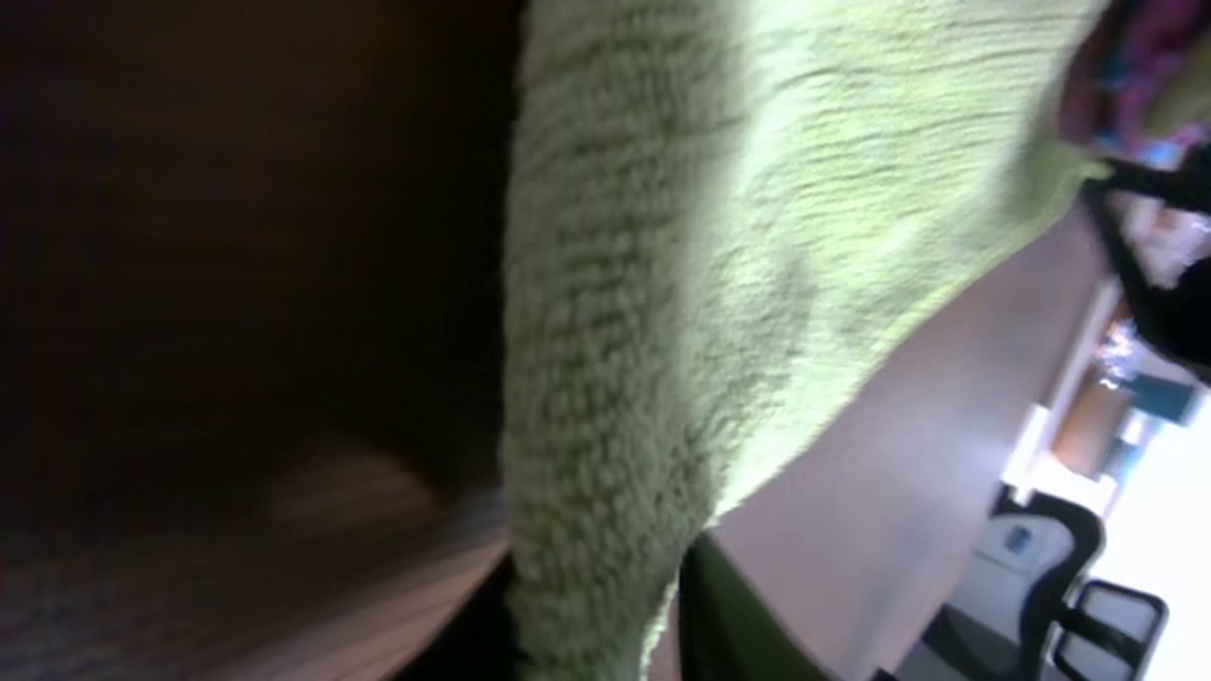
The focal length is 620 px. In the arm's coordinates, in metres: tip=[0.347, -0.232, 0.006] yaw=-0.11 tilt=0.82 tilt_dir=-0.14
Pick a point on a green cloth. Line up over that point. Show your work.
Green cloth: pixel (788, 157)
Spot straight below the gripper: (535, 508)
Error right in the image ≈ 0.065 m
Error up in the image ≈ 0.050 m
Image right, in the arm's axes = (cos(yaw), sin(yaw)) = (cos(-0.11), sin(-0.11)) = (0.994, -0.110)
Image up, in the arm's axes = (-sin(yaw), cos(yaw)) = (0.110, 0.994)
Move = error right * image right + error up * image up = 0.065 * (0.994, -0.110) + 0.050 * (0.110, 0.994) = (0.070, 0.043) m
New position = tip + move = (0.347, -0.232) + (0.070, 0.043) = (0.417, -0.189) m
Length of the move = sqrt(0.070^2 + 0.043^2) = 0.082 m
Already lined up (within 0.02 m)? 0.082 >= 0.02, so no
